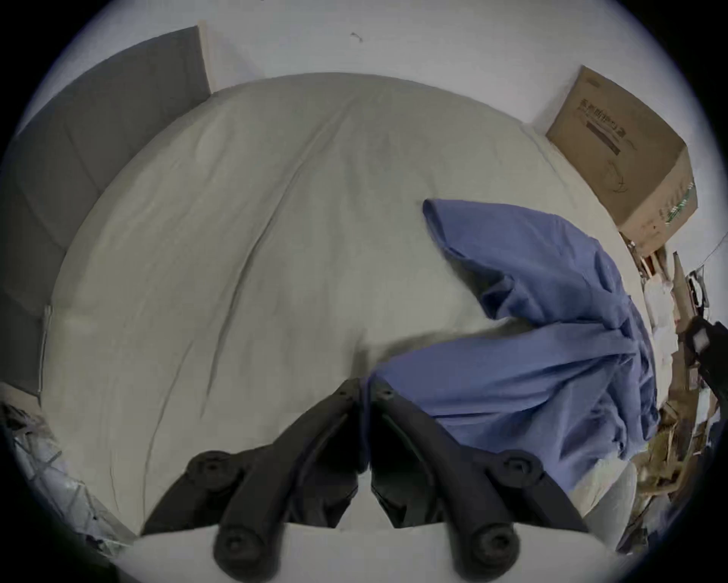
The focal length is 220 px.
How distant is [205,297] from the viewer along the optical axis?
137mm

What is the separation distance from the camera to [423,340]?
0.14 metres

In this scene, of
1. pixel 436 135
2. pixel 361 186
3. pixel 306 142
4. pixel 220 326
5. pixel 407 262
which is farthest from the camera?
pixel 436 135

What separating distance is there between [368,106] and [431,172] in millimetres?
245

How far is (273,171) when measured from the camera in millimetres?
201

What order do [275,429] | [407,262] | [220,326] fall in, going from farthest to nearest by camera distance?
[407,262] → [220,326] → [275,429]

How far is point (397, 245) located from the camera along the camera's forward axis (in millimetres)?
172

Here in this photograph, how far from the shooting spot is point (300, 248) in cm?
16.2

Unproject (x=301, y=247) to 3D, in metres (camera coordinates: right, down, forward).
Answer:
(-0.050, -0.035, 0.162)

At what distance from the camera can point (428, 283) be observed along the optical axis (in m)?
0.16

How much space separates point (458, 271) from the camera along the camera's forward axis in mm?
168

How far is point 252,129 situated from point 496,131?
0.54 metres

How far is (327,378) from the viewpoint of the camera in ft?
0.41

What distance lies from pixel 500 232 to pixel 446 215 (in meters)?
0.06

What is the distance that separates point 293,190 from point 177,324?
0.524 feet

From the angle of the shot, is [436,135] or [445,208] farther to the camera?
[436,135]

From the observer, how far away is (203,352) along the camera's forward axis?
4.74 inches

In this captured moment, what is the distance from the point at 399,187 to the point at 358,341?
0.16 metres

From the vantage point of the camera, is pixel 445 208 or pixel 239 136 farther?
pixel 239 136

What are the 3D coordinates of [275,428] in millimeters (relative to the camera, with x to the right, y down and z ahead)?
(-55, 83, 109)

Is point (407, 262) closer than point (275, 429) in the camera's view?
No

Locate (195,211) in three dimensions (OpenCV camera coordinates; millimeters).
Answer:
(-176, -84, 171)

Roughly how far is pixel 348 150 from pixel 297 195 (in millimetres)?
103
